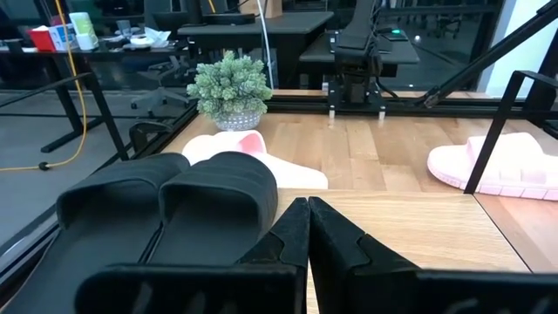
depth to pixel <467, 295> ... 0.04 metres.
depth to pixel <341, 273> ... 0.06 metres.
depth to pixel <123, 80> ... 3.30 metres.
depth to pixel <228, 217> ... 0.26 metres.
